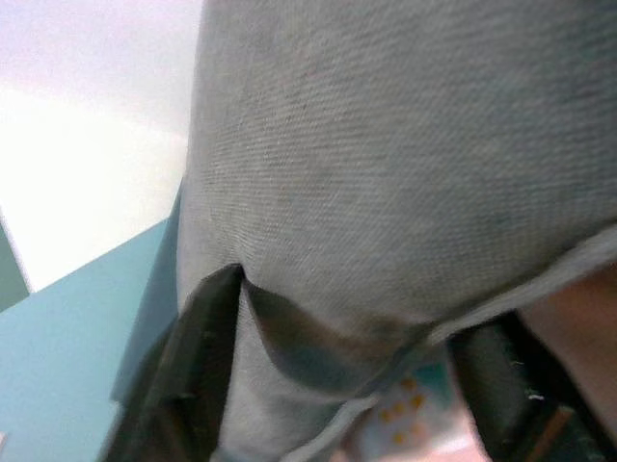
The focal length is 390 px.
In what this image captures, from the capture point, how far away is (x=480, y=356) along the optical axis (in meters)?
0.07

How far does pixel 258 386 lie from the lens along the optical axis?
125 millimetres

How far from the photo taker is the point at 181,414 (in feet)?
0.23

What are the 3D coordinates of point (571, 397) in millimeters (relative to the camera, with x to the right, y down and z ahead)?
(43, 29, 65)

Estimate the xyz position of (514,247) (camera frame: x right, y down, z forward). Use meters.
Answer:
(0.032, 0.004, 0.061)

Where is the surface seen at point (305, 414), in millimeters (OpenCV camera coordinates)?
(-2, 63, 130)

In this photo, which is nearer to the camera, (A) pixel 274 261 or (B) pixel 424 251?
(B) pixel 424 251

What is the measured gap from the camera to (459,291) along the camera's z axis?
69 mm

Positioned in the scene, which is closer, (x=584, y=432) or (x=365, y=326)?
(x=584, y=432)

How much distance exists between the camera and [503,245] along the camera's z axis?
0.06 metres

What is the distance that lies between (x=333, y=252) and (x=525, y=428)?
4.7 cm

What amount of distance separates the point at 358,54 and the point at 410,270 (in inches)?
1.44

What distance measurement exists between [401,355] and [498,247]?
42 mm

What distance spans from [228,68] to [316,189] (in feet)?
0.13

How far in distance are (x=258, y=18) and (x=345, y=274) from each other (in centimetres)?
5.2

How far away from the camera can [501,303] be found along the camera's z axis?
0.07 metres

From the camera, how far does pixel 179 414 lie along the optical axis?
0.07m

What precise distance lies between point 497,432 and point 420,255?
40 millimetres

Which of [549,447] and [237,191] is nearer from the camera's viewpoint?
[549,447]

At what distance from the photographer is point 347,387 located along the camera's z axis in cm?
10.8

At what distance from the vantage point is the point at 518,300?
2.73 inches
